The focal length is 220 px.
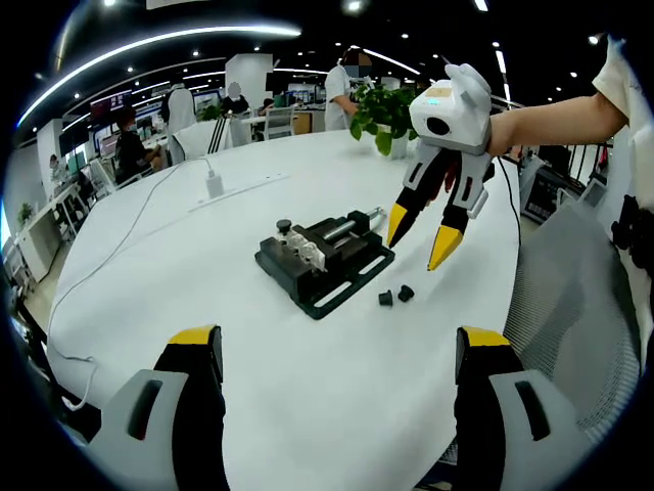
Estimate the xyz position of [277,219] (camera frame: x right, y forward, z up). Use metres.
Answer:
(-0.102, 0.377, 0.032)

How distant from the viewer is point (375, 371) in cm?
16.6

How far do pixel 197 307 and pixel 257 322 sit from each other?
0.269ft

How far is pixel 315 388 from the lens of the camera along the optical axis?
0.153 meters

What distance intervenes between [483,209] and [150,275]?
0.710 m

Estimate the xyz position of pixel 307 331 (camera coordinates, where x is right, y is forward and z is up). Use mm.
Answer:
(-28, 202, -95)

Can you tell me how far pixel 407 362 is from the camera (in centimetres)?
17.2

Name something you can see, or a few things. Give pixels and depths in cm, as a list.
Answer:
- vise (324, 251): 23.8 cm

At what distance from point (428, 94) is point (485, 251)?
0.946ft

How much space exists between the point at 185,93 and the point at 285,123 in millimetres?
1872

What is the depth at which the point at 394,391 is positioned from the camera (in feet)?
0.489

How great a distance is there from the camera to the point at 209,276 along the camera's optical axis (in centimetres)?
25.4

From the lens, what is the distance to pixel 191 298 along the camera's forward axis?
22.1cm

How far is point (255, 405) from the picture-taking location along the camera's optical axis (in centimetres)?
13.3

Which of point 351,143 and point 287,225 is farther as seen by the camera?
point 351,143

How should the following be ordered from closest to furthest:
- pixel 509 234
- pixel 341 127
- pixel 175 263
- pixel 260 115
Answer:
pixel 175 263 < pixel 509 234 < pixel 341 127 < pixel 260 115

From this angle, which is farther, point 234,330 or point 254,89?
point 254,89

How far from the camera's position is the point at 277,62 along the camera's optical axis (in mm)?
4260
